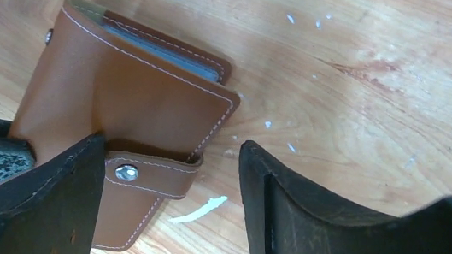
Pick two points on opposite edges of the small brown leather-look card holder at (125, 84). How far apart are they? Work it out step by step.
Physical span ≈ 7.6 cm
Opposite edges: (24, 95), (198, 169)
Apparent span = √((198 - 24)² + (169 - 95)²) = 189 px
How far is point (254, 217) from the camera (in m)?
0.112
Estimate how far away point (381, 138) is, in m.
0.146
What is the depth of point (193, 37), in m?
0.162
